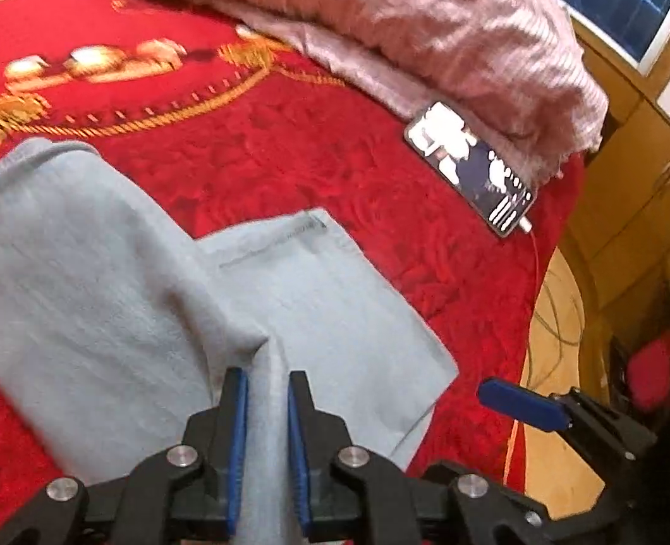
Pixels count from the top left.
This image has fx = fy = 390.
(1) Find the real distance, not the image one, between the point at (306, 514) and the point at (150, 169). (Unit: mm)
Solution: The distance is about 248 millimeters.
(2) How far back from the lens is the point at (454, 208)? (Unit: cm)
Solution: That's 37.6 centimeters.
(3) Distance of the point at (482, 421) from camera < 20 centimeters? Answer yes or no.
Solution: no
